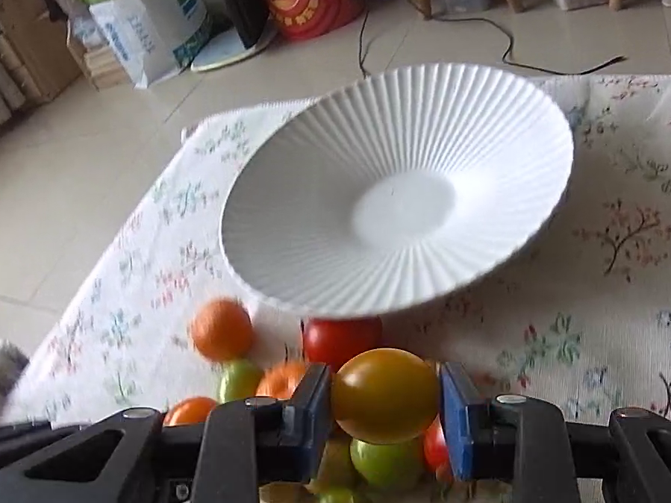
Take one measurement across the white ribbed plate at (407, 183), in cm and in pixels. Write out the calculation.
Actual size ≈ 20.0 cm
Opposite edges: (226, 258), (566, 122)
Size in the image = √((566 − 226)² + (258 − 122)²) = 366 px
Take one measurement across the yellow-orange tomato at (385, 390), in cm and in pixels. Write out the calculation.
Actual size ≈ 2.4 cm
Opposite edges: (385, 348), (385, 444)
Size in the image = 444 − 348 = 96 px
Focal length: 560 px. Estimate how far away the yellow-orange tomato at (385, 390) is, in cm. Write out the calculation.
Distance from the camera = focal length × actual size ÷ size in the image = 560 × 2.4 ÷ 96 = 14.0 cm
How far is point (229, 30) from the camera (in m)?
1.531
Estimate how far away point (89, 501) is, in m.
0.058
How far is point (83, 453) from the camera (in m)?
0.074
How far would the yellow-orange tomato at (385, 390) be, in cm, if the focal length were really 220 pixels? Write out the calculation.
Distance from the camera = focal length × actual size ÷ size in the image = 220 × 2.4 ÷ 96 = 5.5 cm
